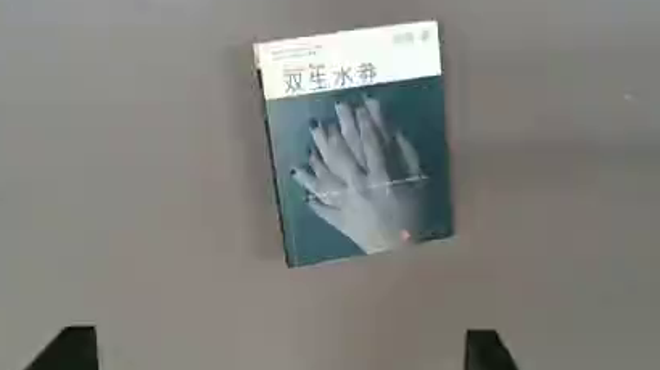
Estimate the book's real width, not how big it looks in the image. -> ~16.3 cm
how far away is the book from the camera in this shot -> ~57.1 cm
